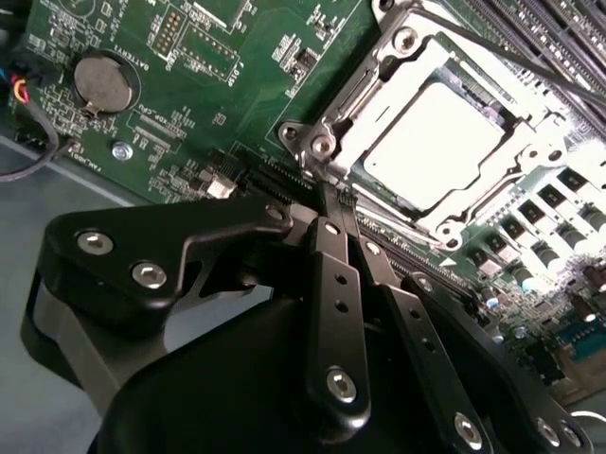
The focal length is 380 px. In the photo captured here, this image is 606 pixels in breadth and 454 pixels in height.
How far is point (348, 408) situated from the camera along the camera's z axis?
6.0cm

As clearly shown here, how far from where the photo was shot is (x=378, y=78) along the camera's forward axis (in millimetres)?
132

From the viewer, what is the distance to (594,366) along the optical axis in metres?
0.205

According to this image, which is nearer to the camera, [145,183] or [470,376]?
[470,376]

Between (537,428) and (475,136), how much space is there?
4.03 inches

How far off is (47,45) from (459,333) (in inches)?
6.52

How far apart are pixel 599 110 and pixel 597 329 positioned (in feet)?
0.432

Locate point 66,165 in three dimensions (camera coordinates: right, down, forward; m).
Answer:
(-0.097, -0.024, 0.153)

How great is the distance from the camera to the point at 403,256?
18.1cm

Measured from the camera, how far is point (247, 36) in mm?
130

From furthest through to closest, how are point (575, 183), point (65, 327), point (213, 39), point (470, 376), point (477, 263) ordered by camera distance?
point (477, 263), point (575, 183), point (213, 39), point (470, 376), point (65, 327)

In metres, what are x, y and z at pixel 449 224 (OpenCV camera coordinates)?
(0.066, 0.000, 0.167)

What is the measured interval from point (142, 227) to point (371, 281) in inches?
2.43

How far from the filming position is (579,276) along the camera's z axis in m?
0.192

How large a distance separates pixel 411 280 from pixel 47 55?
0.150 metres

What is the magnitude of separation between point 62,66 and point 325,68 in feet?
0.315

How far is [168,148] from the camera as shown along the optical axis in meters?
0.153

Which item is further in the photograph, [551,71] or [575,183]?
[575,183]

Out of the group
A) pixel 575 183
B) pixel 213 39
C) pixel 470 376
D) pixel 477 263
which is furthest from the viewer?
pixel 477 263

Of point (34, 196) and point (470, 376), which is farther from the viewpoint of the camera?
point (34, 196)

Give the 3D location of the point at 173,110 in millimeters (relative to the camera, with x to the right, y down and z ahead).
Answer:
(-50, -45, 145)

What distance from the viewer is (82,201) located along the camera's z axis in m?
0.149

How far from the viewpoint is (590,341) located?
0.681ft
